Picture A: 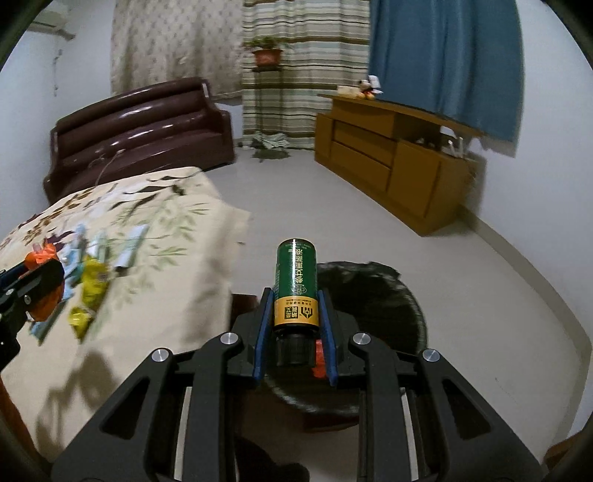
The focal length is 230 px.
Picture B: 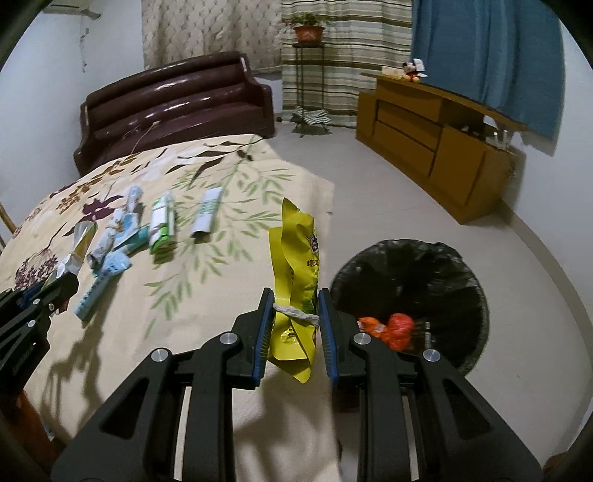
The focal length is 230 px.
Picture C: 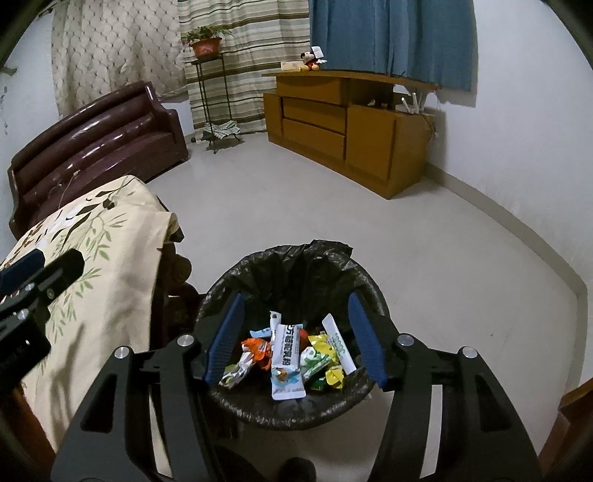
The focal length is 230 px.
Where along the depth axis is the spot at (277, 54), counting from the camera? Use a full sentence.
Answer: The spot at (277, 54) lies at roughly 169.4 cm from the camera.
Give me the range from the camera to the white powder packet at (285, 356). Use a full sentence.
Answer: Along the camera's viewing axis, the white powder packet at (285, 356) is 26.4 cm out.
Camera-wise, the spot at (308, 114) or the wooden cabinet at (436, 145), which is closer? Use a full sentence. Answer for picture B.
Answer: Between the wooden cabinet at (436, 145) and the spot at (308, 114), the nearer to the camera turns out to be the wooden cabinet at (436, 145).
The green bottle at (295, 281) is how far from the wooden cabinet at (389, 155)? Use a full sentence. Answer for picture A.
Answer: A string stretched from the wooden cabinet at (389, 155) to the green bottle at (295, 281) would measure 141.3 cm.
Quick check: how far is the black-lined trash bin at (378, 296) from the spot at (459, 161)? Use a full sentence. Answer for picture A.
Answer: The black-lined trash bin at (378, 296) and the spot at (459, 161) are 114.0 cm apart.
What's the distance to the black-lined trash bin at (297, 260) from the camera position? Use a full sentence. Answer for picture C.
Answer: The distance between the lens and the black-lined trash bin at (297, 260) is 32.9 cm.
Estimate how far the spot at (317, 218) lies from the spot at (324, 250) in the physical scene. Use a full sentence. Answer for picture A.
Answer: The spot at (324, 250) and the spot at (317, 218) sit about 29.1 cm from each other.
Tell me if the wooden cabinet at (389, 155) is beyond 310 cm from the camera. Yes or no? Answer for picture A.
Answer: No
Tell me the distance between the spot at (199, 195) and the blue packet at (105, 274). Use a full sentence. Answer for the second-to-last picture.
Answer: The spot at (199, 195) and the blue packet at (105, 274) are 15.6 cm apart.
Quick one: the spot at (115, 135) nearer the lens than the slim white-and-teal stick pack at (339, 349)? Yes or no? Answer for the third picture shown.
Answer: No
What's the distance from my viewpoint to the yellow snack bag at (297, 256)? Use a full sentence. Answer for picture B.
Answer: The distance from the camera to the yellow snack bag at (297, 256) is 12.1 cm.
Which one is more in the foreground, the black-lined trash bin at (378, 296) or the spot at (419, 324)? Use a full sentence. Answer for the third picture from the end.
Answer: Of the two, the black-lined trash bin at (378, 296) and the spot at (419, 324), the one nearest the camera is the spot at (419, 324).
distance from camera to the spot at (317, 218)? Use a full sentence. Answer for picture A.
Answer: Measured from the camera, the spot at (317, 218) is 138.9 cm away.
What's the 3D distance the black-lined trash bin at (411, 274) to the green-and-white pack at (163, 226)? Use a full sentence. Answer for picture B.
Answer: The distance separating the black-lined trash bin at (411, 274) and the green-and-white pack at (163, 226) is roughly 37.1 cm.
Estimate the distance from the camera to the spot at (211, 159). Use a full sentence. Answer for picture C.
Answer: In camera coordinates, the spot at (211, 159) has a depth of 189.7 cm.
